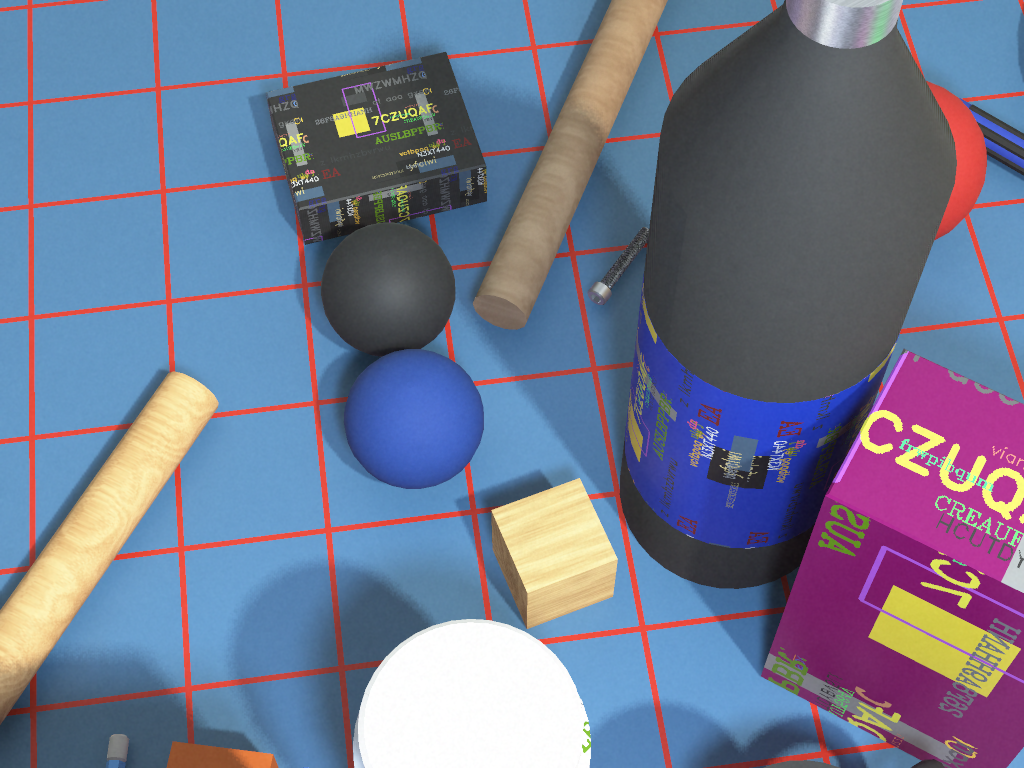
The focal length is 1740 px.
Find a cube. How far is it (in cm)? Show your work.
Pixel: (553, 553)
Opposite edges: (532, 495), (576, 610)
Size in the image = sqrt((576 - 532)^2 + (610 - 495)^2) = 123 px
Real size: about 5.1 cm
Distance = focal length * real size / size in the image = 1740 * 5.1 / 123 = 72.1 cm
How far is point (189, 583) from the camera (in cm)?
70.0
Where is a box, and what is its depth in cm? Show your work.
Pixel: (377, 147)
Opposite edges: (284, 168), (471, 124)
Size in the image = sqrt((471 - 284)^2 + (168 - 124)^2) = 192 px
Real size: about 8.5 cm
Distance = focal length * real size / size in the image = 1740 * 8.5 / 192 = 77.0 cm
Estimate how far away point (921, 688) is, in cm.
61.2
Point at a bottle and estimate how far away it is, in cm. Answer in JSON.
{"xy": [776, 282], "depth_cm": 50.3}
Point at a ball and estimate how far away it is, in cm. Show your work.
Pixel: (414, 419)
Opposite edges: (344, 419), (483, 419)
Size in the image = 483 - 344 = 139 px
Real size: about 5.5 cm
Distance = focal length * real size / size in the image = 1740 * 5.5 / 139 = 68.8 cm
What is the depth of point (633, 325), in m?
0.759
